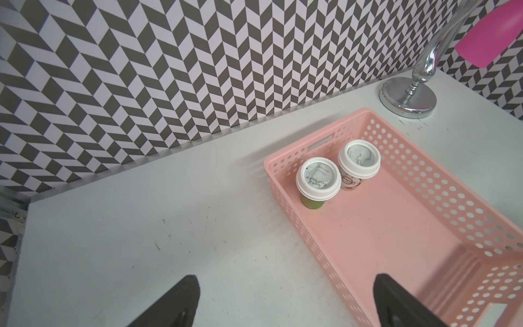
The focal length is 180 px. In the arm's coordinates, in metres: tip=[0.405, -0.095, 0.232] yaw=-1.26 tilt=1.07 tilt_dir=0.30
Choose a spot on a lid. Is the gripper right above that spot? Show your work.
Lid: at (318, 177)
Spot straight below the gripper: (272, 297)
Gap right in the image ≈ 0.074 m
Gap up in the image ≈ 0.153 m
Image right, in the arm's axes = (cos(yaw), sin(yaw)) = (cos(-1.26), sin(-1.26)) = (0.306, -0.952)
Image up, in the arm's axes = (-sin(yaw), cos(yaw)) = (0.952, 0.306)
Move = gap right * image right + gap up * image up = 0.074 * (0.306, -0.952) + 0.153 * (0.952, 0.306) = (0.168, -0.024) m
Goal = tip + move = (0.405, -0.095) + (0.168, -0.024) = (0.573, -0.119) m
Length of the move = sqrt(0.168^2 + (-0.024)^2) = 0.170 m
Lined up (within 0.02 m)? 0.170 >= 0.02, so no
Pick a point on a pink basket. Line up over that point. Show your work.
Pink basket: at (413, 227)
Spot straight below the gripper: (272, 297)
Gap right in the image ≈ 0.255 m
Gap up in the image ≈ 0.102 m
Image right, in the arm's axes = (cos(yaw), sin(yaw)) = (cos(-1.26), sin(-1.26)) = (0.306, -0.952)
Image up, in the arm's axes = (-sin(yaw), cos(yaw)) = (0.952, 0.306)
Move = gap right * image right + gap up * image up = 0.255 * (0.306, -0.952) + 0.102 * (0.952, 0.306) = (0.175, -0.212) m
Goal = tip + move = (0.405, -0.095) + (0.175, -0.212) = (0.580, -0.307) m
Length of the move = sqrt(0.175^2 + (-0.212)^2) = 0.275 m
Lined up before moving (within 0.02 m)? 0.275 >= 0.02, so no
